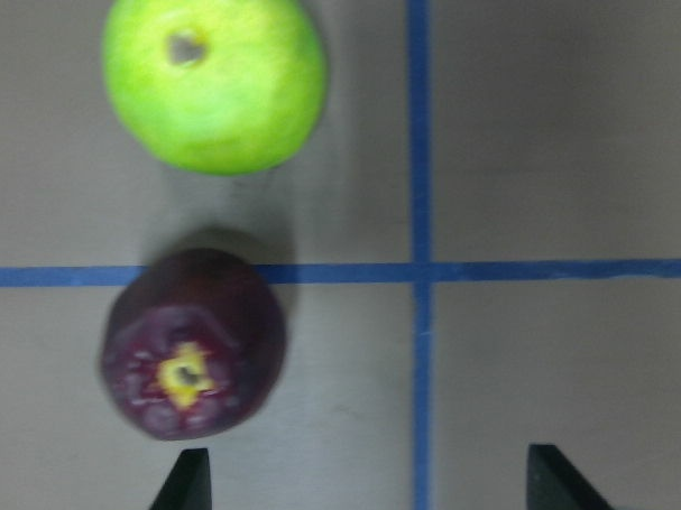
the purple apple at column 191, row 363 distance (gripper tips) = 6.8 centimeters
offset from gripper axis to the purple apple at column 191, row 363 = 6.0 centimeters to the left, 2.2 centimeters up
